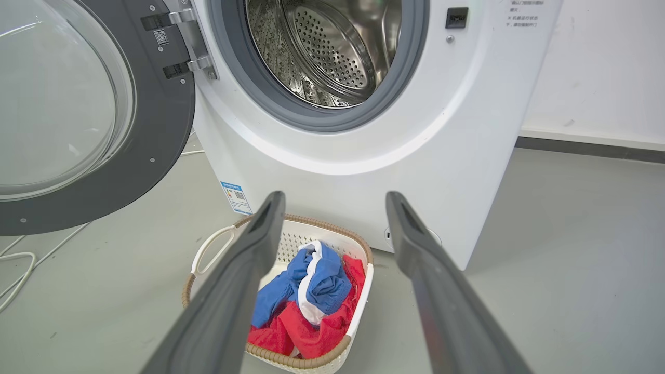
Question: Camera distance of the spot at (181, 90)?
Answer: 444 mm.

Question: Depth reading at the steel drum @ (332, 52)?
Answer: 735 mm.

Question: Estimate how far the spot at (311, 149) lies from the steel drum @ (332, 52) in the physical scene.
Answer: 394 mm.

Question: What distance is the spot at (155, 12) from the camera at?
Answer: 377 mm.

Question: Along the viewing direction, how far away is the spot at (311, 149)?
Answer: 497 mm.

